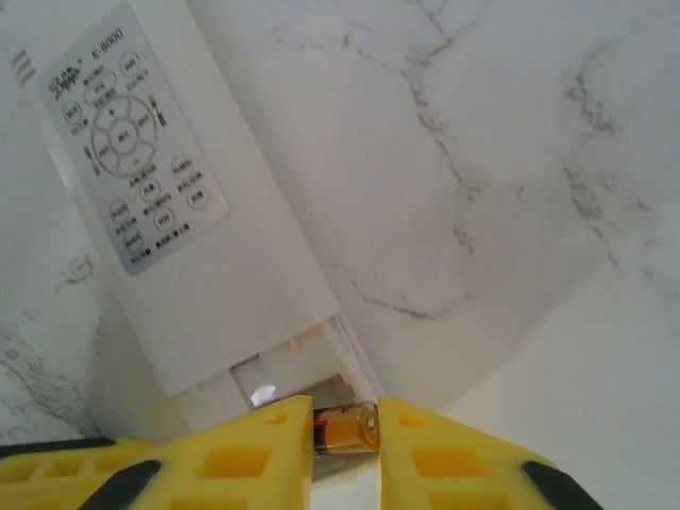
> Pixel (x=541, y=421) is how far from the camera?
10.0 cm
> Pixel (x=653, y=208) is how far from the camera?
9.0 cm
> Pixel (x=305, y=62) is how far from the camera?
11.0 cm
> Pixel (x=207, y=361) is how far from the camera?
10.4 cm
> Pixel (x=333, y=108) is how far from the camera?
10.9 cm
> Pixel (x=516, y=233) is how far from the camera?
9.8 cm
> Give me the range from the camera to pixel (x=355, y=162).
10.8 cm
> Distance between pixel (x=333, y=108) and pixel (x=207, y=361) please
7.2 cm
